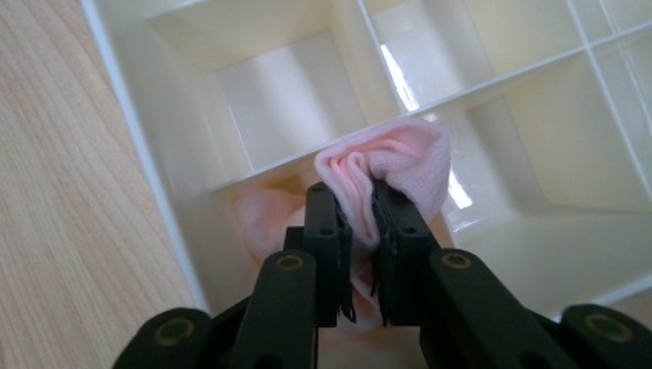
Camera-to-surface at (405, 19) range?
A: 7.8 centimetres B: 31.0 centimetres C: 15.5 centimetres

C: 15.5 centimetres

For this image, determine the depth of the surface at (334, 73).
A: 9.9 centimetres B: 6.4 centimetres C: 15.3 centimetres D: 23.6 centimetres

C: 15.3 centimetres

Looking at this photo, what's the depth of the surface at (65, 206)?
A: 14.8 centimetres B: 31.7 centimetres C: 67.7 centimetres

A: 14.8 centimetres

